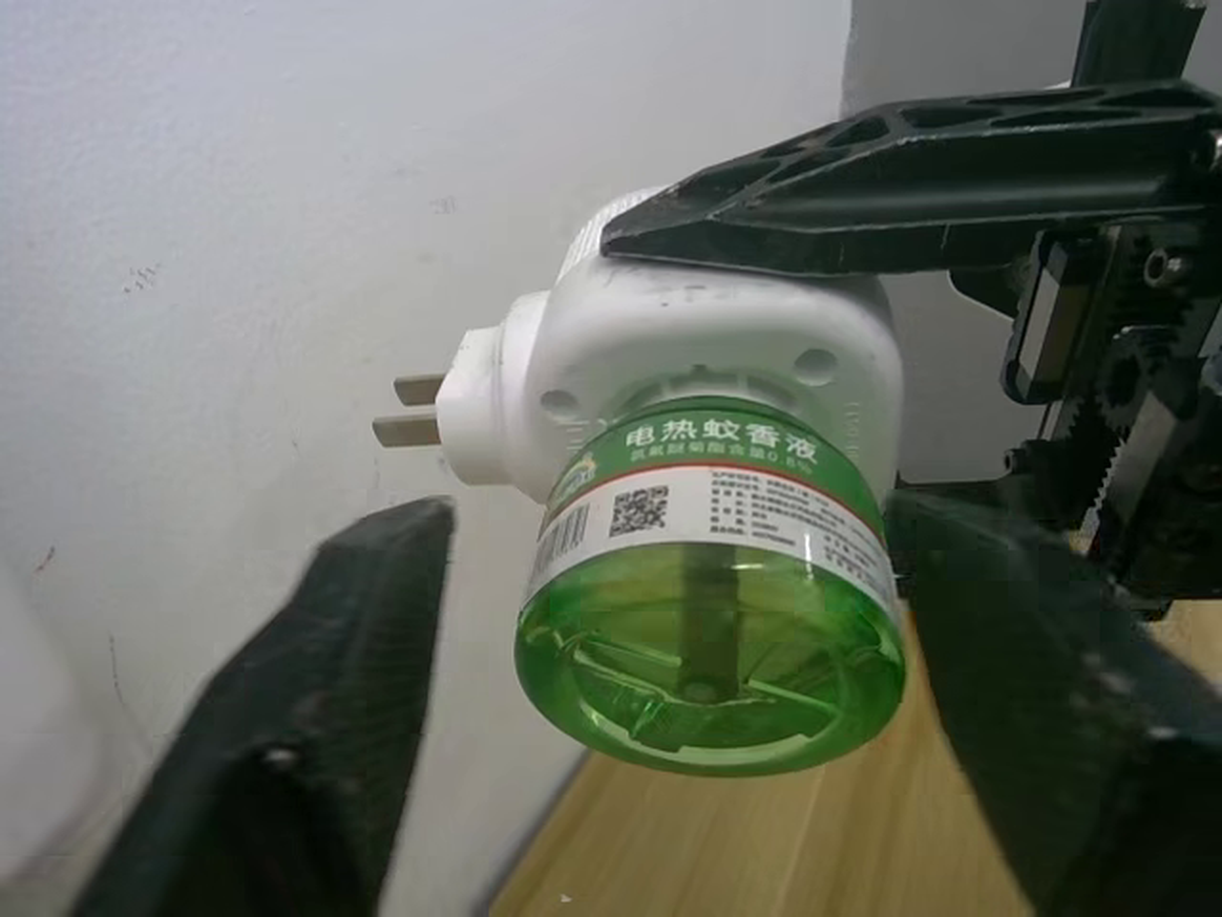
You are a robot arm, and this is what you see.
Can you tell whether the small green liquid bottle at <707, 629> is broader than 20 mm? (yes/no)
Yes

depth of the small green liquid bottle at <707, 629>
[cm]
7.5 cm

